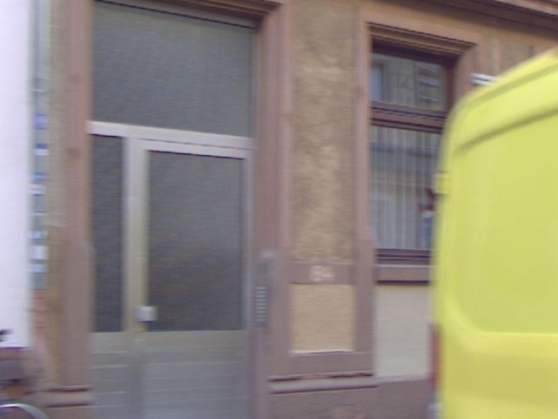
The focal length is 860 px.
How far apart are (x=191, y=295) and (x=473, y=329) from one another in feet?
13.5

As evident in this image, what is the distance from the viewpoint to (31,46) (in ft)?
19.1

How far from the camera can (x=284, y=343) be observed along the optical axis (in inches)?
263

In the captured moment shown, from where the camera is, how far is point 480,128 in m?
3.61

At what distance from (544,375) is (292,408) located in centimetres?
372

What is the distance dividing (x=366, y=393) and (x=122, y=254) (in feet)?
7.40

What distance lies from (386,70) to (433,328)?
4.82 metres

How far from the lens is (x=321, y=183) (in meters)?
6.96

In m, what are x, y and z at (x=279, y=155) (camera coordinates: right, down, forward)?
(0.01, -0.40, 6.76)

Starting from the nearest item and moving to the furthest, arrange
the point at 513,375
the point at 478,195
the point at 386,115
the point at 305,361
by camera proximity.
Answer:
the point at 513,375
the point at 478,195
the point at 305,361
the point at 386,115

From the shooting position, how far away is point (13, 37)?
230 inches

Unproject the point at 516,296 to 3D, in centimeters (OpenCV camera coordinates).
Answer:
(93, 33, 332)

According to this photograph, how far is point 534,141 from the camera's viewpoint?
3333 millimetres

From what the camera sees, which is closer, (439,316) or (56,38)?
(439,316)

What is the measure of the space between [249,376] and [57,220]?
1.92m

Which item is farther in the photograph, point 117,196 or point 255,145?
point 255,145

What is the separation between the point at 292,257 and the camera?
6755 mm

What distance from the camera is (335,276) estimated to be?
696 centimetres

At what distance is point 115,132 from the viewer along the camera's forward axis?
636 cm

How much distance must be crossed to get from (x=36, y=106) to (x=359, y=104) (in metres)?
2.69

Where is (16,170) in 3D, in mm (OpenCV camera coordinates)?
(-1739, -241, 5784)

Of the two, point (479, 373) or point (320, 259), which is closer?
point (479, 373)

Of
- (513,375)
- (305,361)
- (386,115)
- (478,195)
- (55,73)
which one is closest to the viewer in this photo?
(513,375)
